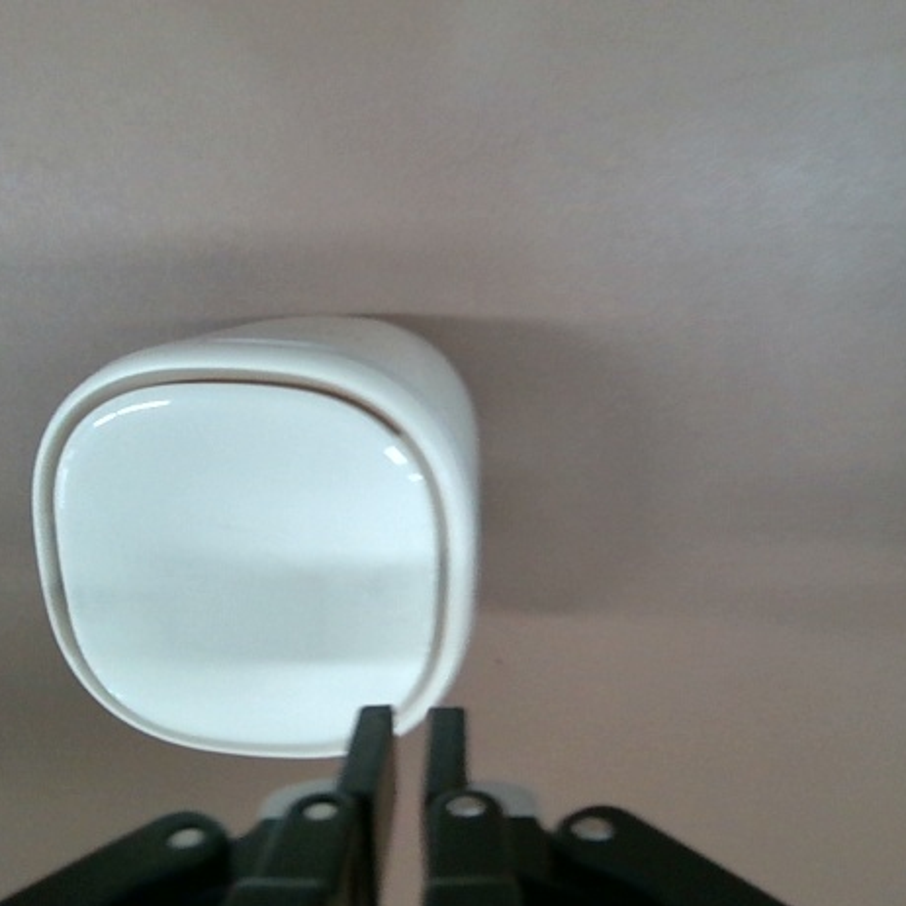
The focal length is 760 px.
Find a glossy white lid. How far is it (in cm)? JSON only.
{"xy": [257, 494], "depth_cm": 21.6}
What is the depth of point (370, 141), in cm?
31.5
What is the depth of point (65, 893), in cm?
9.1
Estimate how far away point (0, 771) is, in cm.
43.0
